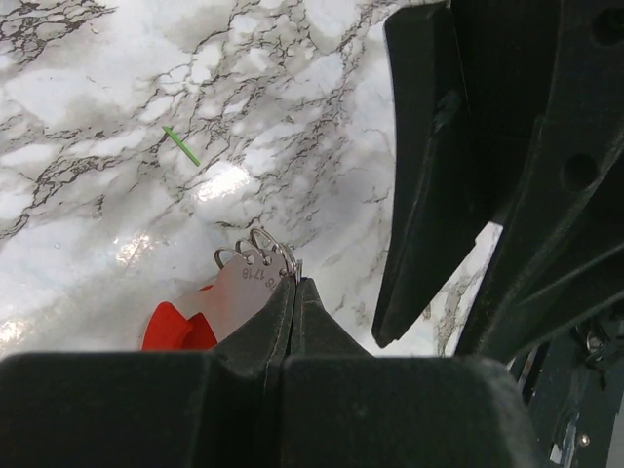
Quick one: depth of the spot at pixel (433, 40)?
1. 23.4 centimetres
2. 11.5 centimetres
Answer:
2. 11.5 centimetres
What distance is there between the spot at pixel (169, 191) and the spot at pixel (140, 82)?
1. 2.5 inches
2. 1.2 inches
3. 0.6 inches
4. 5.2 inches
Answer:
1. 2.5 inches
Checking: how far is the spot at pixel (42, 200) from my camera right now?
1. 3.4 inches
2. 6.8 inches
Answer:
2. 6.8 inches
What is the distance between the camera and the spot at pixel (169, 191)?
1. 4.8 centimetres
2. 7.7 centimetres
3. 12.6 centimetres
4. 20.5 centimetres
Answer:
4. 20.5 centimetres
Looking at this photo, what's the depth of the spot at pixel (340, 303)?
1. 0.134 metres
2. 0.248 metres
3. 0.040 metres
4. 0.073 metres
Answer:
2. 0.248 metres
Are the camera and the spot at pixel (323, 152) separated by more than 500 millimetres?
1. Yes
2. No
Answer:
2. No
